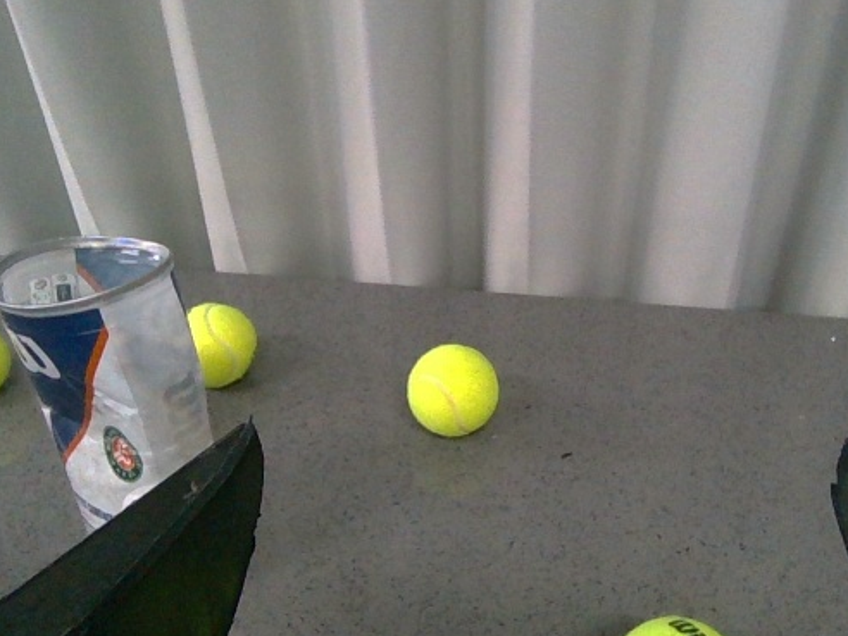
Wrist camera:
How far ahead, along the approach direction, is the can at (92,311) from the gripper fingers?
Still 189 millimeters.
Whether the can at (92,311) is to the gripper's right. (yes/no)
No.
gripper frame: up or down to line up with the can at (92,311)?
You'd move down.
